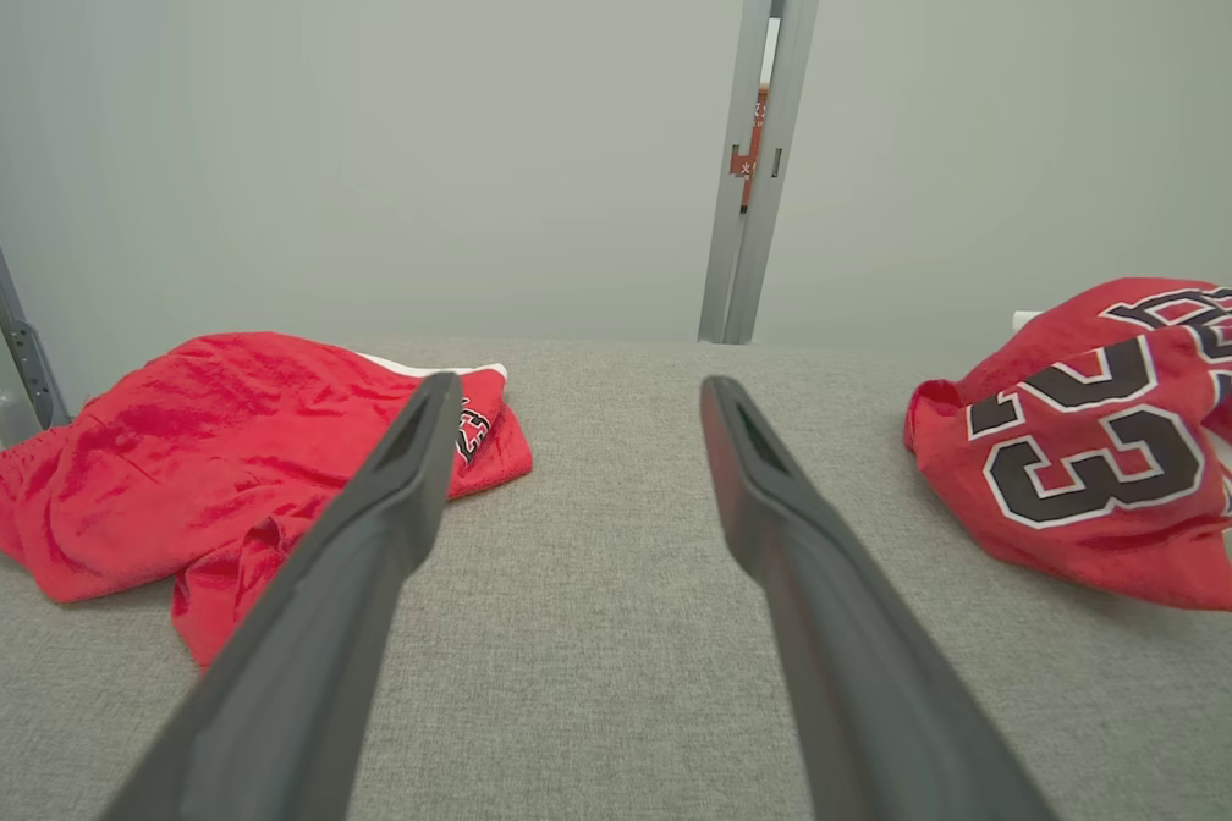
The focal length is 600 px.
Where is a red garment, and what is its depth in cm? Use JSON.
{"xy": [179, 486], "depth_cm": 27.3}
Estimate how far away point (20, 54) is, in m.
0.673
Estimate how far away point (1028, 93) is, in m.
0.678
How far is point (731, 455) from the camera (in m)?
0.089
